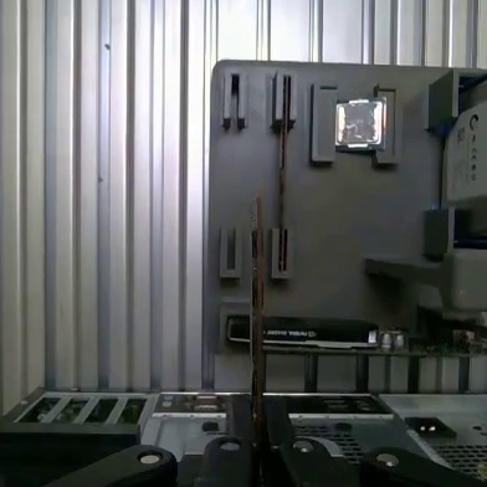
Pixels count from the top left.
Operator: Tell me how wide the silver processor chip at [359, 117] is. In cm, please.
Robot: 3.5 cm
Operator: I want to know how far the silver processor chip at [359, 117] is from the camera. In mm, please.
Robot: 349 mm
